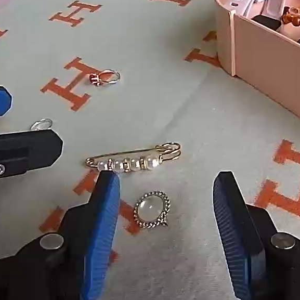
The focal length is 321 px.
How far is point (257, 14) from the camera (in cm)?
20.7
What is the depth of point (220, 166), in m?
0.139
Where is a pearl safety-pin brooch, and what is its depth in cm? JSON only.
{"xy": [135, 158], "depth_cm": 14.6}
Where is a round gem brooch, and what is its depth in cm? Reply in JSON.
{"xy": [152, 210], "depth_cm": 12.8}
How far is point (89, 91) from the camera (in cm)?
18.9
